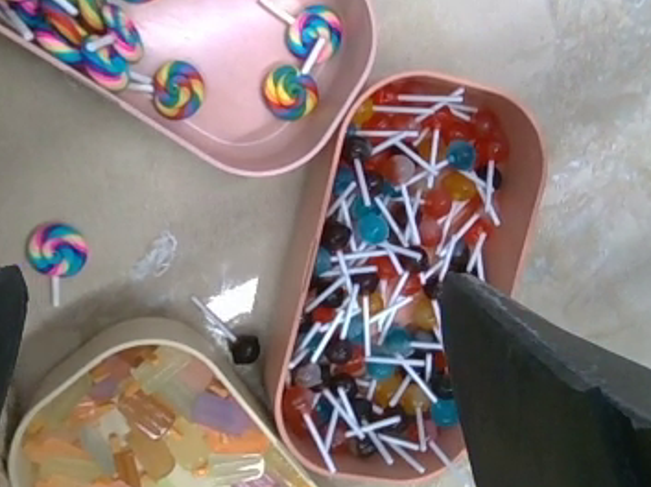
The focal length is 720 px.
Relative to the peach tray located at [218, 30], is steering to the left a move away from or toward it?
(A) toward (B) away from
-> A
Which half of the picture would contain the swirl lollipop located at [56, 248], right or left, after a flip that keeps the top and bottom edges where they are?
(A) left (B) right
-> B
